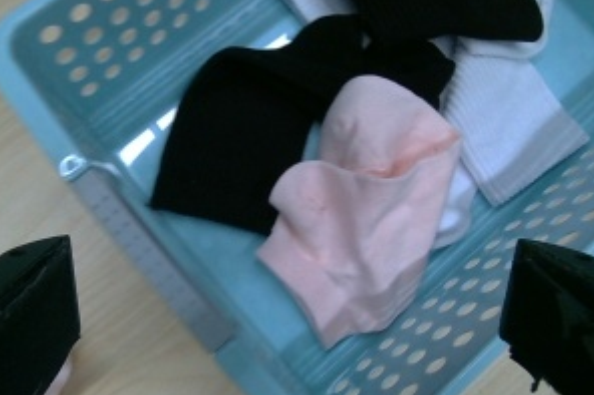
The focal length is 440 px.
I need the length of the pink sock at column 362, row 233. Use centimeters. 11.6 centimeters
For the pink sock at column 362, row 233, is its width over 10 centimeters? No
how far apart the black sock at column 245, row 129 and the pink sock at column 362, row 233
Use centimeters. 8.4 centimeters
